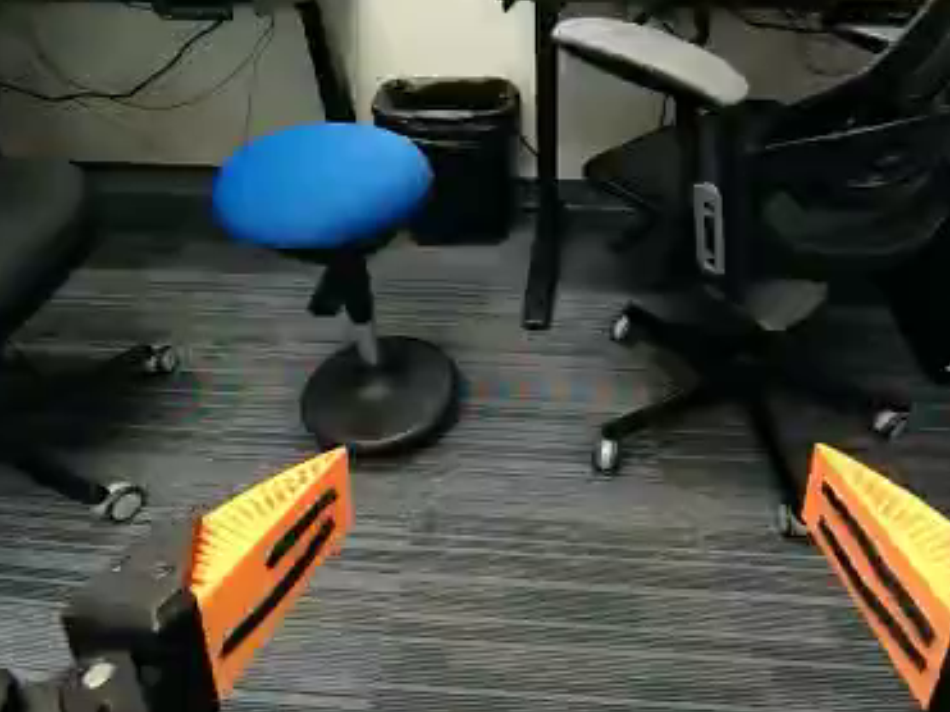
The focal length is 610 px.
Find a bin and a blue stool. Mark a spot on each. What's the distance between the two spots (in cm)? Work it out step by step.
Bin: at (449, 160), depth ≈ 161.9 cm
Blue stool: at (326, 188), depth ≈ 87.0 cm
Difference in the image plane ≈ 24.9 cm
Depth difference = 161.9 - 87.0 = 74.9 cm
Total distance = sqrt(difference in the image plane^2 + depth difference^2) = sqrt(24.9^2 + 74.9^2) = 78.9 cm
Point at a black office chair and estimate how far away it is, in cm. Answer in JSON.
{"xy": [823, 172], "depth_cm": 72.4}
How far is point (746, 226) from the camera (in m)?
0.785
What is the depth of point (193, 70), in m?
1.779
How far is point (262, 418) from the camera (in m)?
1.307
